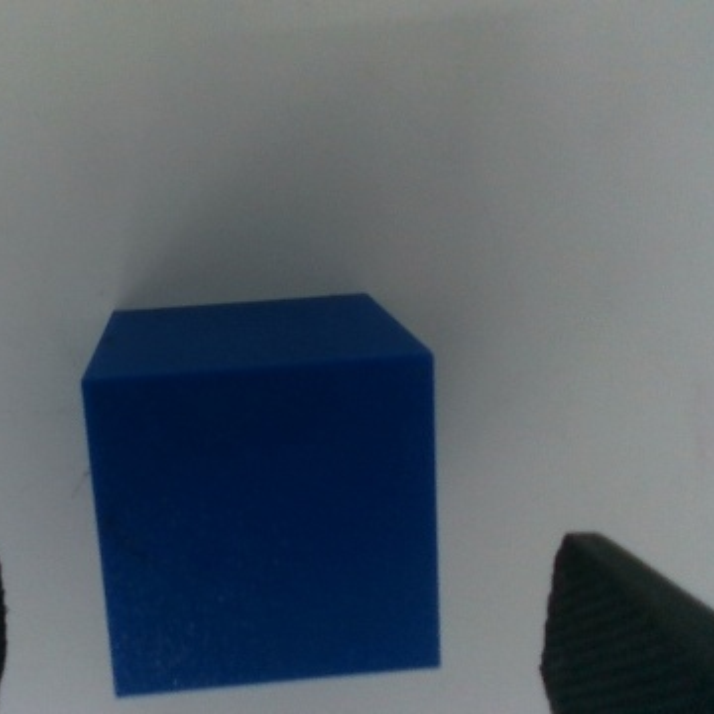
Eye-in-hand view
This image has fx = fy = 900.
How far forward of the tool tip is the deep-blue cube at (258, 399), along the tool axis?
0.6 inches.
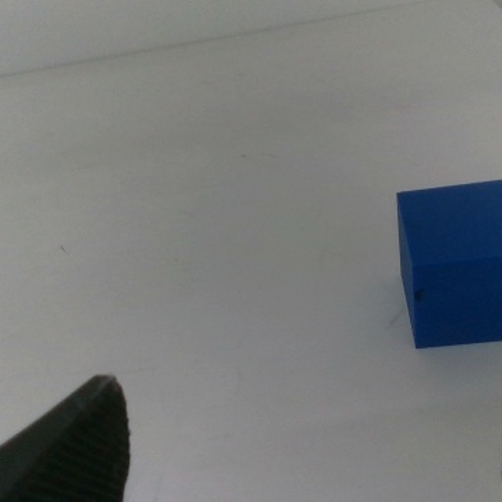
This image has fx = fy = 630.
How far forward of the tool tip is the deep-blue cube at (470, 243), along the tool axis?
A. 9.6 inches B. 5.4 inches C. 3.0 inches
B
